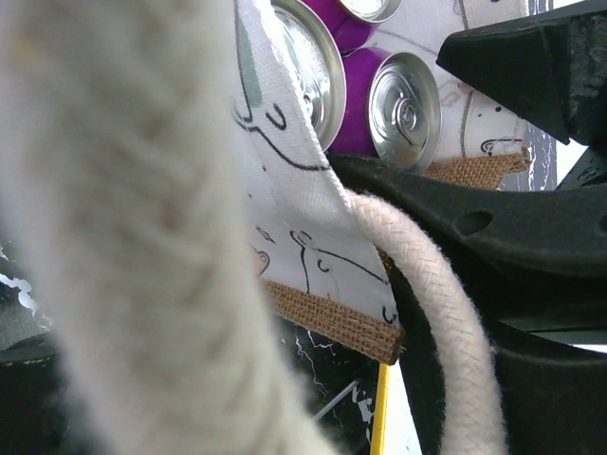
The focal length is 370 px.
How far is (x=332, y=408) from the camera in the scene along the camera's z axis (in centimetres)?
31.3

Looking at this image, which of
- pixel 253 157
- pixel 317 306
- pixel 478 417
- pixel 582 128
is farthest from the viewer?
pixel 582 128

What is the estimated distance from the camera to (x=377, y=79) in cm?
14.8

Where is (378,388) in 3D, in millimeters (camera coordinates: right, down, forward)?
(49, 95, 221)

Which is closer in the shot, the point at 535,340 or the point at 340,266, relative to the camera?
the point at 535,340

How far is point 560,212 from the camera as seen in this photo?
0.239 feet

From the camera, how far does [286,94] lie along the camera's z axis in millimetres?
79

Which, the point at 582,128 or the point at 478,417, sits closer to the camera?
the point at 478,417

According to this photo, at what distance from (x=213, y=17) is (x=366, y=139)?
8.6 centimetres

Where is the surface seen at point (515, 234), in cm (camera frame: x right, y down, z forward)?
(4.5, 0.1, 7.5)

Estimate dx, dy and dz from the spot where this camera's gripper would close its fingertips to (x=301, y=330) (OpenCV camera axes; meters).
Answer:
(0.005, 0.058, 0.137)

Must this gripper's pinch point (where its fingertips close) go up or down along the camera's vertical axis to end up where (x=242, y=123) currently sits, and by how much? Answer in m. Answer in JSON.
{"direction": "up", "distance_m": 0.044}

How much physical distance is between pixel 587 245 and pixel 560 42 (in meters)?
0.114

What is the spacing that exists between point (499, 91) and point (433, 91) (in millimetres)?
28

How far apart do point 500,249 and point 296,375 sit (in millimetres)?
242

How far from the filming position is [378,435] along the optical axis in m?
0.190

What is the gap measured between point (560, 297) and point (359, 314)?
0.168 feet

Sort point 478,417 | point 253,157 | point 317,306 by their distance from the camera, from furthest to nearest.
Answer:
point 317,306
point 253,157
point 478,417

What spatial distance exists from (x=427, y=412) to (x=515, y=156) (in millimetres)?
118

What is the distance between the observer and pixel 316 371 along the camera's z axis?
300 millimetres

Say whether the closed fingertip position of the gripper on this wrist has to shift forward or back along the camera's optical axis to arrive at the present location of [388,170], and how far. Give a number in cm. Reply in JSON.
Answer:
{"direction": "back", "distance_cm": 3.1}

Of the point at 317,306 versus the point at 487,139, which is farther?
the point at 487,139

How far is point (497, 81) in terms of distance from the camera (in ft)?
0.535

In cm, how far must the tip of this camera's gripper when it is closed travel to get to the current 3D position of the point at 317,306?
2.8

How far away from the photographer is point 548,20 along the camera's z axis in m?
0.137

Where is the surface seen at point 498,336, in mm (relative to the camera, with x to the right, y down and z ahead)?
(42, 22, 77)

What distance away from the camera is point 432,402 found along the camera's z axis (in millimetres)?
97
